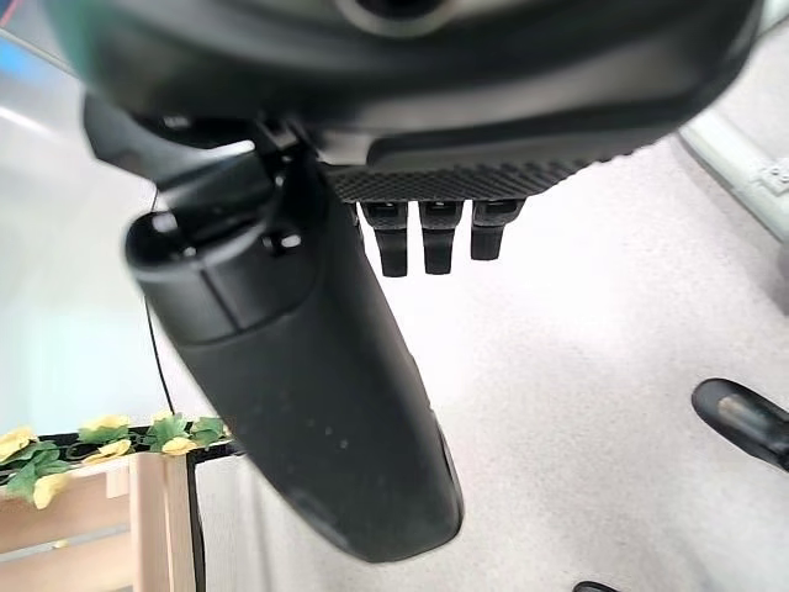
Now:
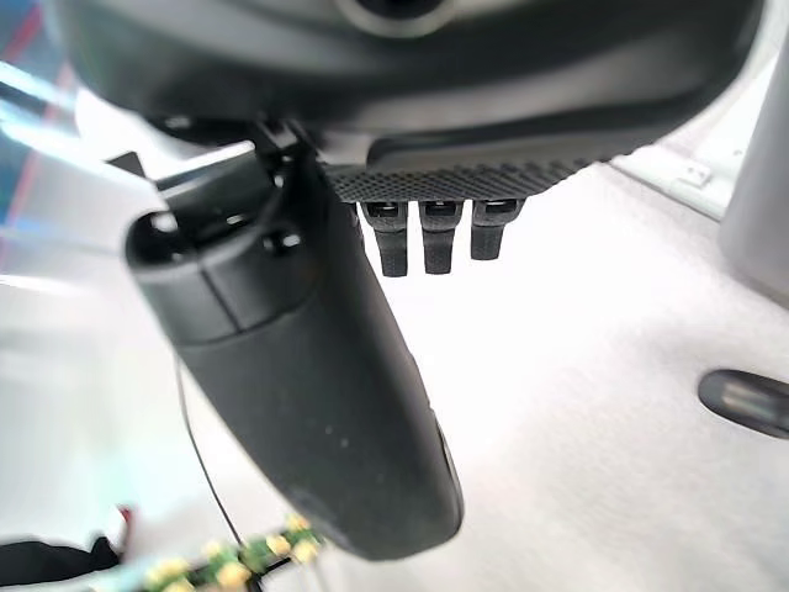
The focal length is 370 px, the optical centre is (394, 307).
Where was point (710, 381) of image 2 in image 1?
[707, 388]
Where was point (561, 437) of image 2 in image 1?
[543, 407]
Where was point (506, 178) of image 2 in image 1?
on the gripper
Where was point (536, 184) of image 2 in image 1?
on the gripper
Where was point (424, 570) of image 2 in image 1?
hidden
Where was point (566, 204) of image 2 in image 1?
[628, 175]
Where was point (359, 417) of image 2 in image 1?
on the gripper
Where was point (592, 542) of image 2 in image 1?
[542, 509]
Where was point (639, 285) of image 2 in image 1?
[674, 279]
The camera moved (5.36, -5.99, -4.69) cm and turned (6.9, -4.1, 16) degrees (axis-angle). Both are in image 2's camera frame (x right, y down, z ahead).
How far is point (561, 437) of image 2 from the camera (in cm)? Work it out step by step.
In image 1: (543, 407)
Lens distortion: small
With the camera's turn undone = (543, 407) rotated by (-6.9, 4.1, -16) degrees = (610, 408)
Disparity in x = 610 - 561 = 49 px
Pixels from centre = 610 - 394 = 216 px
Depth = (focal length * move right - pixels from centre * move ahead) / disparity = (370 * 5.36 - 216 * (-4.69)) / 49 = (1983.2 - (-1013.04)) / 49 = 2996.24 / 49 = 61.1 cm
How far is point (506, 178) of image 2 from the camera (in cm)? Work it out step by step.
In image 1: it moves with the camera, so can't triangulate
Depth: about 7.7 cm
